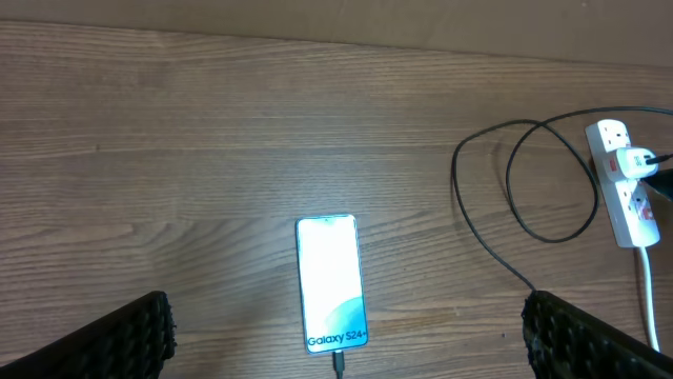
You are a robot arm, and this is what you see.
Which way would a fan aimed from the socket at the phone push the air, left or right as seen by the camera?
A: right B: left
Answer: B
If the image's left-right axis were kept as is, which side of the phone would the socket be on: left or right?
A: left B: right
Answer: B
